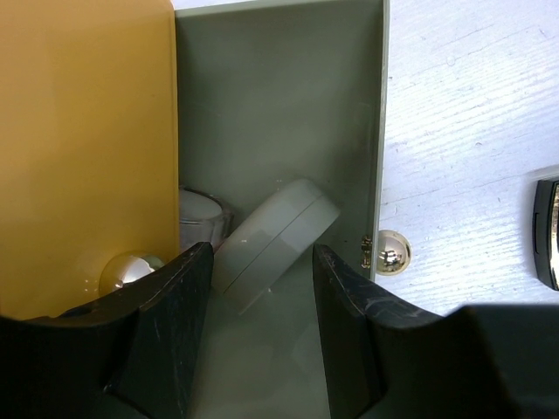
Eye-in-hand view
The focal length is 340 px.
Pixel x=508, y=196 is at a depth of 204 millimetres.
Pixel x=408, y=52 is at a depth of 207 millimetres.
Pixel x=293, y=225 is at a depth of 149 millimetres.
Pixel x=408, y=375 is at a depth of 49 millimetres.
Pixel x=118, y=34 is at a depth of 119 millimetres.
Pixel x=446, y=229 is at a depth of 215 millimetres.
